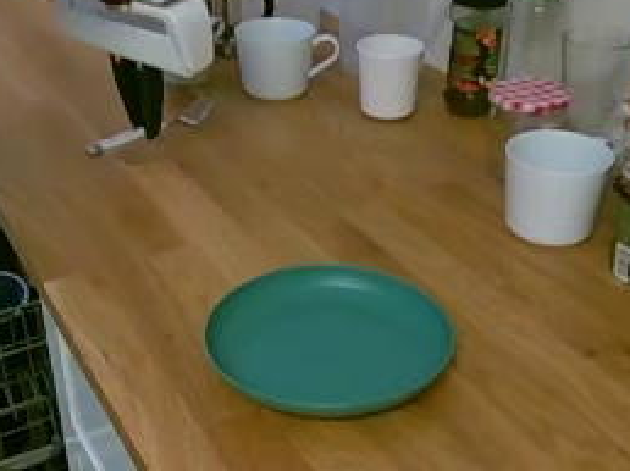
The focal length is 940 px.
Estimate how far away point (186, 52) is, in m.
0.93
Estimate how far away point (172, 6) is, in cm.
91.1
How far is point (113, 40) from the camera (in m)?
0.99
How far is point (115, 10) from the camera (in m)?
0.97
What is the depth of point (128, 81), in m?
1.03
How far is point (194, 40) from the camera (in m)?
0.93
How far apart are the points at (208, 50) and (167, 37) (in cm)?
4.3
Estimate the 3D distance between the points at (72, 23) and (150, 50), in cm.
12.0
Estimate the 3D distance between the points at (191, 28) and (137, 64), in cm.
10.2
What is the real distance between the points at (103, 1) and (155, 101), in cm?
12.5
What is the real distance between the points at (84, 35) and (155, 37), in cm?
11.5
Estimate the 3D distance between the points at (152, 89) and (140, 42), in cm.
6.3
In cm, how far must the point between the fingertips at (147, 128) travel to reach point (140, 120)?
1.4
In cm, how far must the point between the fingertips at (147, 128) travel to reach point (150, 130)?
1.5
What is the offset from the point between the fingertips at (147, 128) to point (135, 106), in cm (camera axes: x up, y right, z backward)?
2.0, -1.0, 2.4
